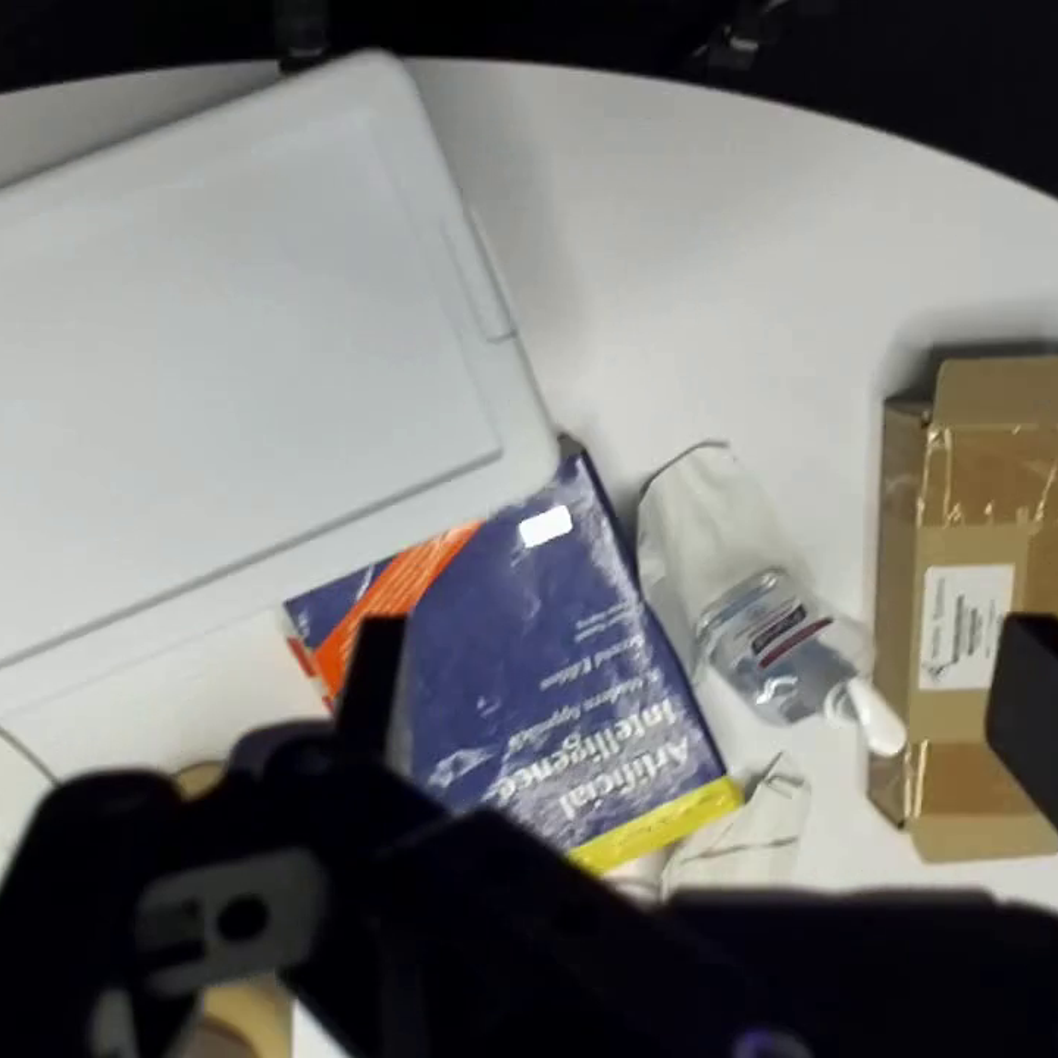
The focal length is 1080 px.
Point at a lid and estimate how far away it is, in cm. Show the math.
Position in the image: (137, 394)
Opposite edges: (10, 187), (191, 635)
Size in the image = sqrt((191 - 10)^2 + (635 - 187)^2) = 483 px
Real size ≈ 20.0 cm
Distance from the camera = focal length * real size / size in the image = 1080 * 20.0 / 483 = 44.7 cm
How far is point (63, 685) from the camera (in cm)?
48.2
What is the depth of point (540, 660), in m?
0.60
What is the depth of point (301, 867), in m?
0.11
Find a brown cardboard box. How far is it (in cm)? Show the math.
Position in the image: (1005, 450)
Opposite edges: (977, 858), (1016, 348)
Size in the image = sqrt((1016 - 977)^2 + (858 - 348)^2) = 511 px
Real size ≈ 31.5 cm
Distance from the camera = focal length * real size / size in the image = 1080 * 31.5 / 511 = 66.6 cm
